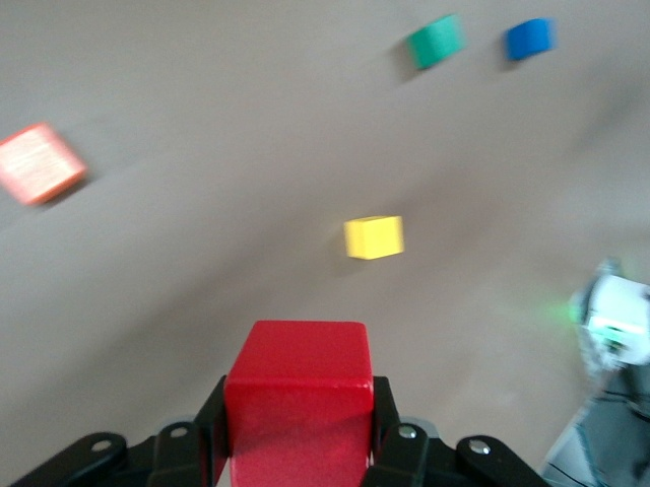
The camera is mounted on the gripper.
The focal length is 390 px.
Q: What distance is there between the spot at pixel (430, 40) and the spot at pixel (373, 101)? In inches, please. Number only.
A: 4.5
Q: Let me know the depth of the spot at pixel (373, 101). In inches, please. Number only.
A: 21.9
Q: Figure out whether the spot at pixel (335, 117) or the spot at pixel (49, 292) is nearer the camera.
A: spot at pixel (49, 292)
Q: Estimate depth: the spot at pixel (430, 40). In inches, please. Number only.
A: 21.5
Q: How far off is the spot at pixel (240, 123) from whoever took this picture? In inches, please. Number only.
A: 18.2
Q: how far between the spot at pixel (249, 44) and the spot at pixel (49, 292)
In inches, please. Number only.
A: 13.6
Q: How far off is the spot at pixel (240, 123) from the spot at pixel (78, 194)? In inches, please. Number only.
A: 7.4
